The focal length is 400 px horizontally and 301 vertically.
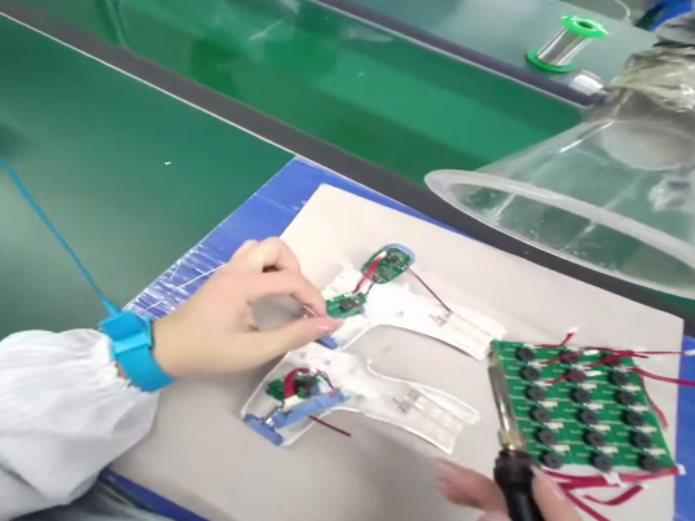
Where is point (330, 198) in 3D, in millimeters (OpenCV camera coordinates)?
(-18, -79, 375)

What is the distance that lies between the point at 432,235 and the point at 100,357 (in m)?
0.29

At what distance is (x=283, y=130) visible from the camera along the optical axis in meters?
0.41

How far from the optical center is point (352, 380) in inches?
12.49

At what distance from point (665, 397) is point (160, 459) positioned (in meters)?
0.39

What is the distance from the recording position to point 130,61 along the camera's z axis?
0.41 meters

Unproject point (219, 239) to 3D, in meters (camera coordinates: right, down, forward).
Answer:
(-0.112, -0.024, 0.339)

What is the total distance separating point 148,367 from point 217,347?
0.149ft

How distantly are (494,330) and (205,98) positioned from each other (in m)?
0.41

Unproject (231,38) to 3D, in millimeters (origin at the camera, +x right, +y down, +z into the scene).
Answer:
(-221, -572, 679)

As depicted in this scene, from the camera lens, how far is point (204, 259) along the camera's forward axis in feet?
1.07

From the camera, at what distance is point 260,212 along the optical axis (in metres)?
0.36

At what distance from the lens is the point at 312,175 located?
0.38 meters

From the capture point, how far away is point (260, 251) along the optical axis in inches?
10.38

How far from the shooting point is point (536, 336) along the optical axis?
14.83 inches

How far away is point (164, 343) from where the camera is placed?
0.755 feet
